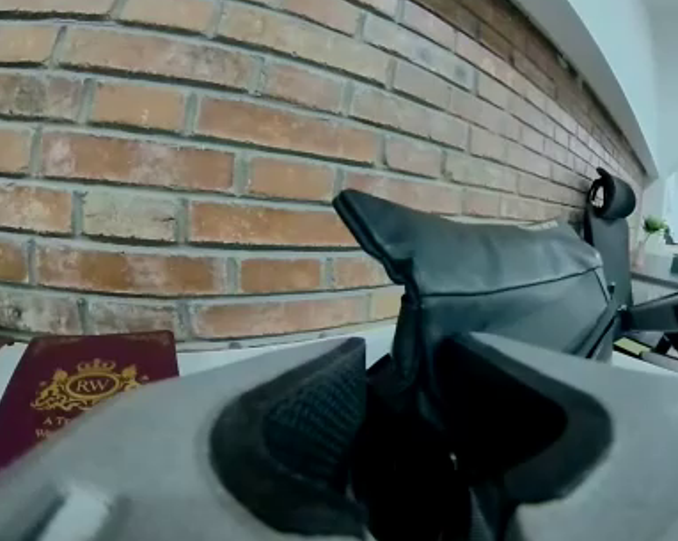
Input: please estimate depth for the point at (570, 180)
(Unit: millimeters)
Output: Maybe 603 millimeters.
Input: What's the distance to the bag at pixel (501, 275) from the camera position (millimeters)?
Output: Maybe 126 millimeters.
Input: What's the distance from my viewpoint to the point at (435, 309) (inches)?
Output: Its depth is about 4.1 inches.
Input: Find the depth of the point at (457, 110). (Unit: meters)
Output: Roughly 0.375 meters.
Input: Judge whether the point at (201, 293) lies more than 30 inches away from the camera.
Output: no
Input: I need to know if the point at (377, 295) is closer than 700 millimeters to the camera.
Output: yes
